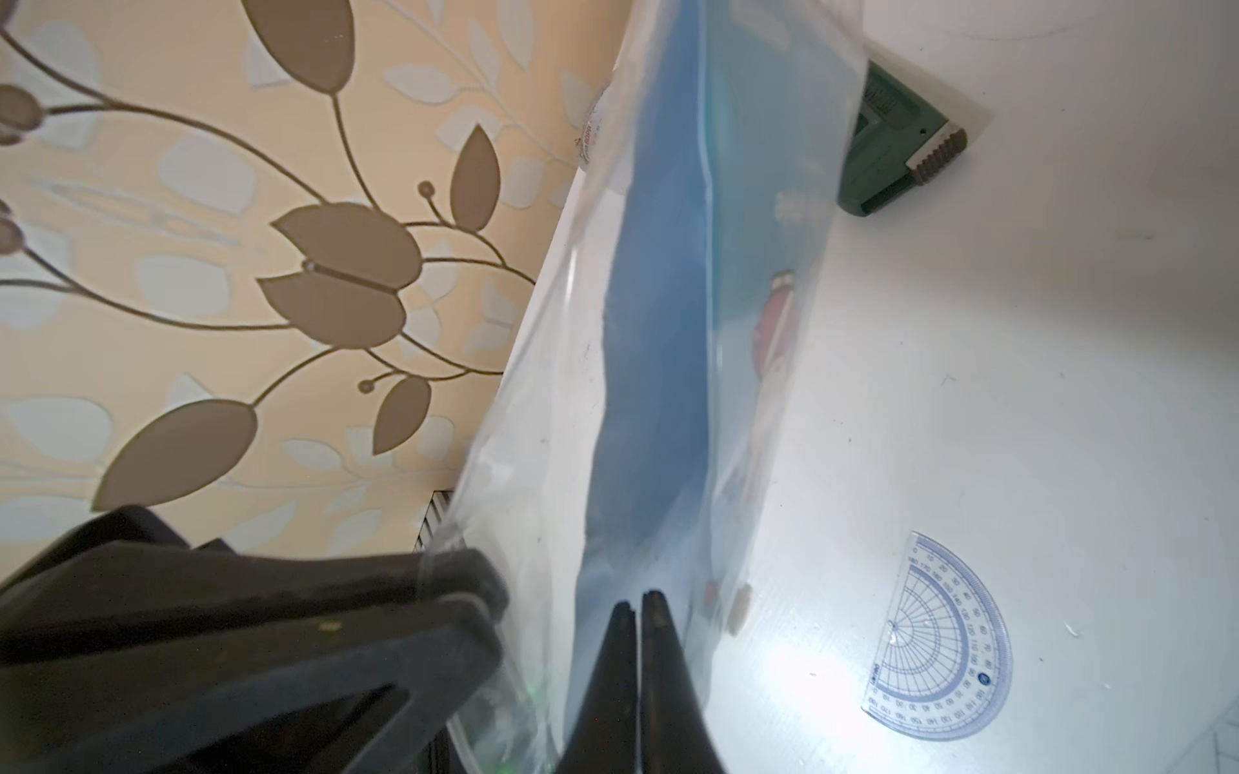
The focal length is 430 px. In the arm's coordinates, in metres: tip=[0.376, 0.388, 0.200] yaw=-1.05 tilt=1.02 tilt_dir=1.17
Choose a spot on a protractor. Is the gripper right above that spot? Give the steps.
Protractor: pixel (939, 675)
Spot straight below the gripper: (888, 567)
Offset right in the image ≈ 0.015 m
Offset up in the image ≈ -0.043 m
Image right, in the arm's axes = (cos(yaw), sin(yaw)) = (cos(-1.05), sin(-1.05)) = (0.498, -0.867)
Image up, in the arm's axes = (-sin(yaw), cos(yaw)) = (0.867, 0.498)
Move = offset right × image right + offset up × image up = 0.015 × (0.498, -0.867) + (-0.043) × (0.867, 0.498) = (-0.030, -0.034) m
New position = tip + move = (0.376, 0.388) + (-0.030, -0.034) = (0.346, 0.354) m
Distance to move = √((-0.030)² + (-0.034)²) = 0.045 m
Lined up (within 0.02 m)? 0.045 ≥ 0.02, so no
